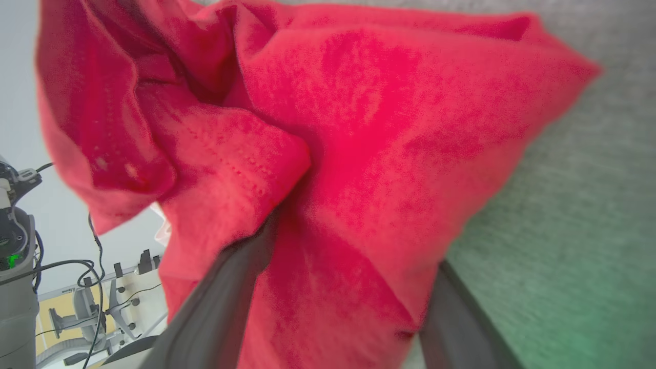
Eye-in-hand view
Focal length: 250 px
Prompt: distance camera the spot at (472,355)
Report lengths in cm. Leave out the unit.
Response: 5.5

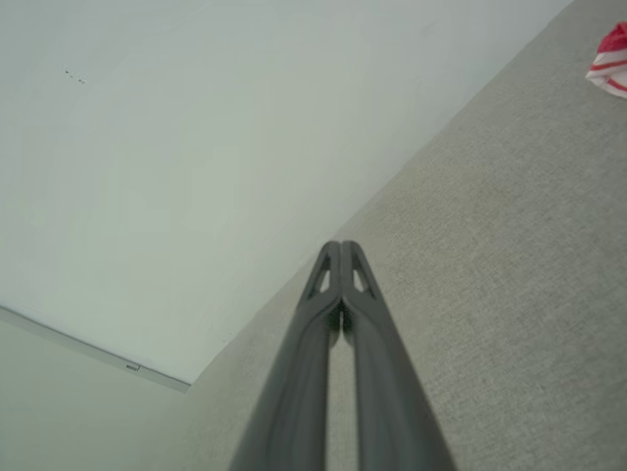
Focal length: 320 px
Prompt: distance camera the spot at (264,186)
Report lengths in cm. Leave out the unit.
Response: 66.8

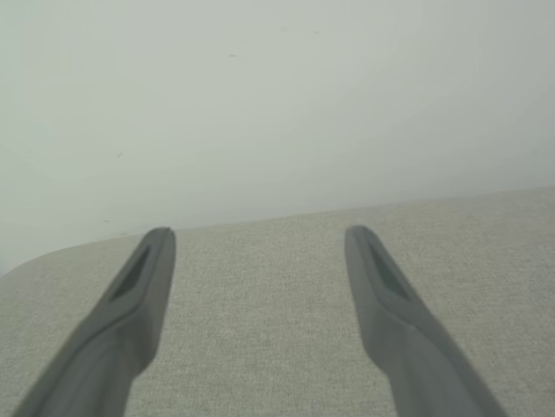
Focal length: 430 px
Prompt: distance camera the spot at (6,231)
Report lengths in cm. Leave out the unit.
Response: 76.4

